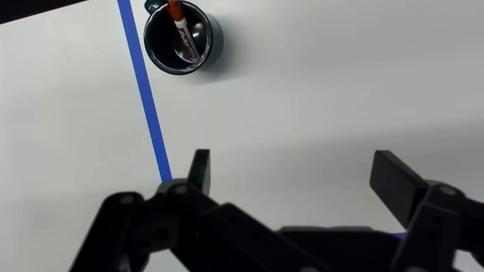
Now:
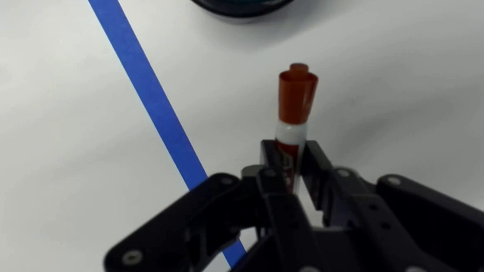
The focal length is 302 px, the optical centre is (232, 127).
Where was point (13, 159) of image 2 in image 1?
[77, 106]
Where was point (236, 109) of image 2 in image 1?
[185, 110]
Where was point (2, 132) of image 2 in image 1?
[75, 92]
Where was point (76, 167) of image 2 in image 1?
[103, 118]
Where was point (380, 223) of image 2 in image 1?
on the gripper
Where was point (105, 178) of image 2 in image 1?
[116, 128]
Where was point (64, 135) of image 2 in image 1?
[102, 101]
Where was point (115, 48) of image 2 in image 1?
[134, 66]
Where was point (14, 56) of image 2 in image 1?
[89, 58]
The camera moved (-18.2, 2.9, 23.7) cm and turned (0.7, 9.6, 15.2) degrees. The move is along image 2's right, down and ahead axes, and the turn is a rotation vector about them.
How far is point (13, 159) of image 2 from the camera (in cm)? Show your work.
In image 1: (77, 106)
Lens distortion: small
Without the rotation = (77, 106) rotated by (-0.7, -9.6, -15.2) degrees = (7, 161)
Parallax in x = 7 - 13 = -6 px, too small to triangulate
Depth by eye ≈ 29.2 cm
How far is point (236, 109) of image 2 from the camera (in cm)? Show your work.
In image 1: (185, 110)
Lens distortion: small
Without the rotation = (185, 110) rotated by (-0.7, -9.6, -15.2) degrees = (129, 133)
Parallax in x = 129 - 236 = -107 px
Pixels from centre = 129 - 232 = -103 px
Depth = (focal length · move right - pixels from centre · move ahead) / parallax = (302 · (-18.2) - (-103) · 23.7) / (-107) = (-5496.4 - (-2441.1)) / (-107) = -3055.3 / (-107) = 28.6 cm
